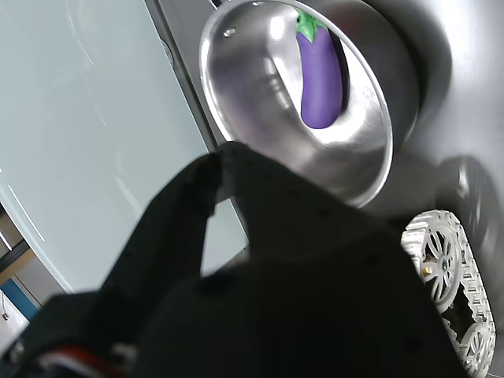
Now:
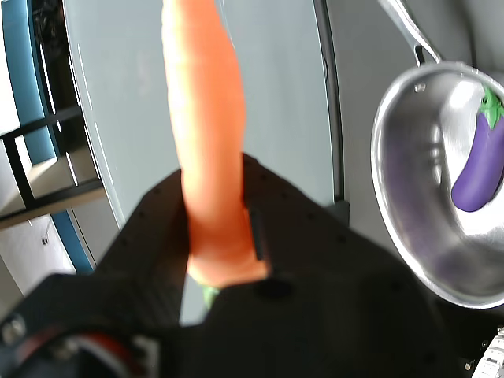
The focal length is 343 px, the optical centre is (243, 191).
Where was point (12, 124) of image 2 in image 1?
out of view
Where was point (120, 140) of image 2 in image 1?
[14, 178]
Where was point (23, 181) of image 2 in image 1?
out of view
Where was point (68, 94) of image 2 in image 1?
out of view
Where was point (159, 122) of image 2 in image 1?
[40, 152]
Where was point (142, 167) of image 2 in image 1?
[38, 196]
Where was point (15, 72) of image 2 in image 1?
out of view
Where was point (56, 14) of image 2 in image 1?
out of view
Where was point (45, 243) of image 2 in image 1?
[6, 318]
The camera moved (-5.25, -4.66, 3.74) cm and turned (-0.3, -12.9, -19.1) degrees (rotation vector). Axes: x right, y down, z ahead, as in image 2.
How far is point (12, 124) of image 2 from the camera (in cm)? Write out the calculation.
In image 1: out of view, so can't triangulate
Estimated depth: about 265.1 cm
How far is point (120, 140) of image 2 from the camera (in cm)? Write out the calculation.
In image 1: (14, 178)
Lens distortion: too large to triangulate
Estimated depth: about 43.5 cm
